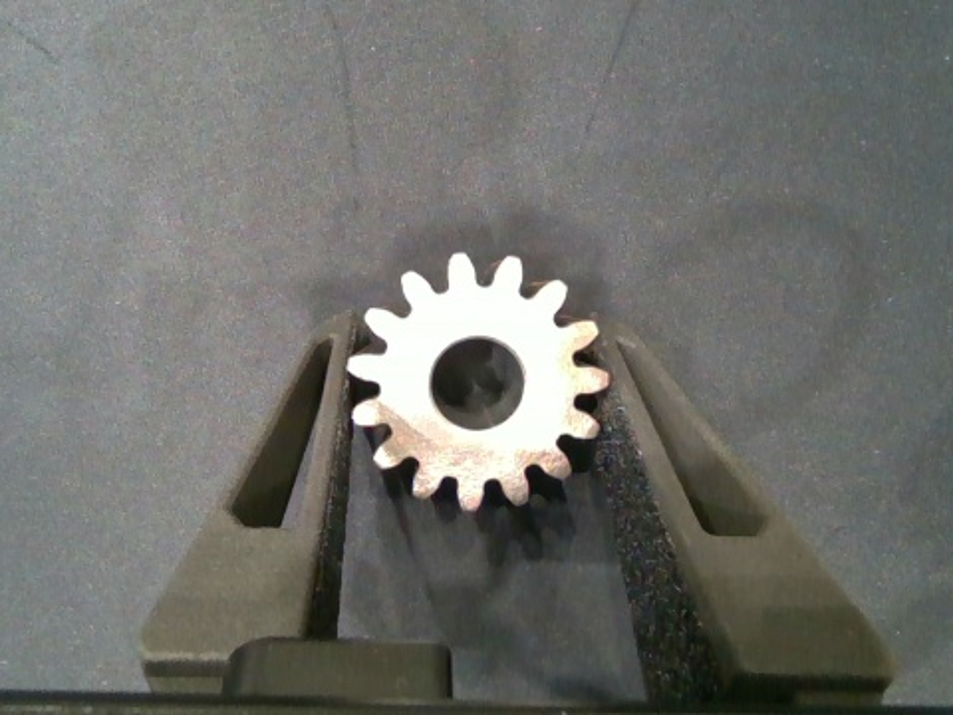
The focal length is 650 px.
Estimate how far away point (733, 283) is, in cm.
12.8
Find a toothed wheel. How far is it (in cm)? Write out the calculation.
Pixel: (479, 378)
Opposite edges: (463, 254), (491, 478)
Apparent size = sqrt((491 - 463)^2 + (478 - 254)^2) = 226 px
True size: about 3.9 cm
Depth = focal length * true size / apparent size = 650 * 3.9 / 226 = 11.2 cm
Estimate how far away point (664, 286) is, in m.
0.13
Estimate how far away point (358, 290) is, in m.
0.13
